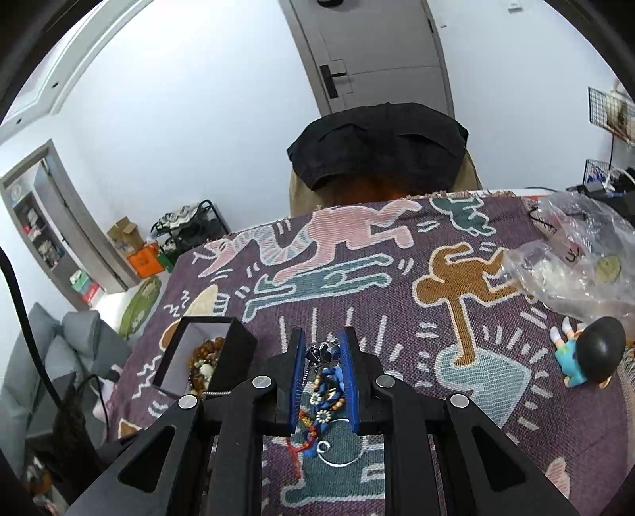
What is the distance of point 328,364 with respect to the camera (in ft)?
0.409

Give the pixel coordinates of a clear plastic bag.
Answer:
[571,269]

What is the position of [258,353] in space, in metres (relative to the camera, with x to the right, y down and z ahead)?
(-0.083, 0.106, 0.304)

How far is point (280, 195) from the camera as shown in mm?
1765

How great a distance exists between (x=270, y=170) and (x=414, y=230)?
4.904ft

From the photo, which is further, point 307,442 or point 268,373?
point 307,442

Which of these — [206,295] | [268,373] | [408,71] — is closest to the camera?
[268,373]

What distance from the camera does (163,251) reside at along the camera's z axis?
1907 mm

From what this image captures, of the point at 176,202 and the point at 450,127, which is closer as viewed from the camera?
the point at 450,127

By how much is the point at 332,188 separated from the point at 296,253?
0.848 ft

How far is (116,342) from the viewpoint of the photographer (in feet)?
3.700

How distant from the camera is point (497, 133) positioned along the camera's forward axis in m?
0.830

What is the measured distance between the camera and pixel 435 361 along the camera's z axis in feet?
0.752

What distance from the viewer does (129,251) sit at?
200.2 centimetres

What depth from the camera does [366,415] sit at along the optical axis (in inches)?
2.72

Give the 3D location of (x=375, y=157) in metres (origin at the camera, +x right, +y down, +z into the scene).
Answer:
(0.139, -0.300, 0.573)

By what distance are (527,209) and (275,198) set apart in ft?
5.584

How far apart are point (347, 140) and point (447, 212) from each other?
1.062ft
